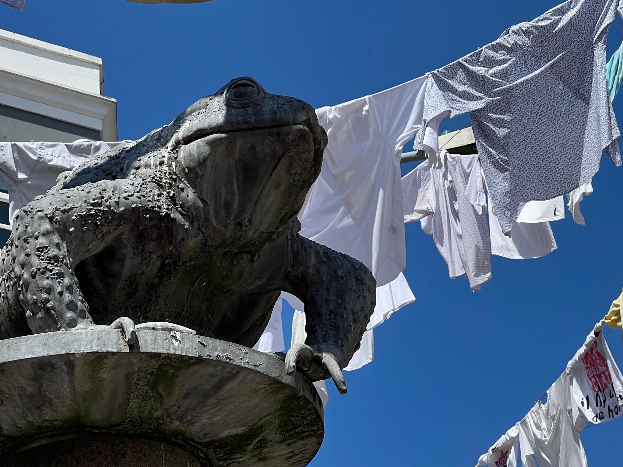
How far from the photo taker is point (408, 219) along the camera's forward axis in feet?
29.9

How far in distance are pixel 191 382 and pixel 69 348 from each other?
0.39 m

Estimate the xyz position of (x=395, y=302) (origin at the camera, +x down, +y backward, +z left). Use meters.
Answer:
(0.55, -8.60, -0.68)

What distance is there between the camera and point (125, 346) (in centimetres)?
301

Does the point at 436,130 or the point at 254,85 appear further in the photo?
the point at 436,130

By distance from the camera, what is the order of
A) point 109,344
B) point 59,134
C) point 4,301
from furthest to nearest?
point 59,134, point 4,301, point 109,344

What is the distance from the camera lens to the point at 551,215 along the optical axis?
909 centimetres

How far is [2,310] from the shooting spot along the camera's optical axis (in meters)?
3.62

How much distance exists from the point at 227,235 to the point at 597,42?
5.11 m

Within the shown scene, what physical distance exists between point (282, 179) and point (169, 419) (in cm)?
88

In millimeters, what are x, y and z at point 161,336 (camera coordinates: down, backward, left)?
(297, -3066, 431)

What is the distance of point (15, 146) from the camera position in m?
8.72

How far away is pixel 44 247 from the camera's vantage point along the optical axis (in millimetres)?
3379

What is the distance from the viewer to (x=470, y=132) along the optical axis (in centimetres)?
1158

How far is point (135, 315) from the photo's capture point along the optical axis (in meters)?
3.72

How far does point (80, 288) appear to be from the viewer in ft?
12.0

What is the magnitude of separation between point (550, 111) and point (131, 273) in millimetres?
5058

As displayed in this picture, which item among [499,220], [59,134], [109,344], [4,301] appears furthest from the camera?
[59,134]

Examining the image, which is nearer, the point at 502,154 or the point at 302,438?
the point at 302,438

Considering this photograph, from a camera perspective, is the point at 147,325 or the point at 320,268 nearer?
the point at 147,325

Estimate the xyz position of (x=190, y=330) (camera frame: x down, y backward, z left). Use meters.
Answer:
(0.29, -3.15, 0.36)

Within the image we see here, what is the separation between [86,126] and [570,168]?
28.0ft

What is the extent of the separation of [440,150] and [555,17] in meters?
1.62
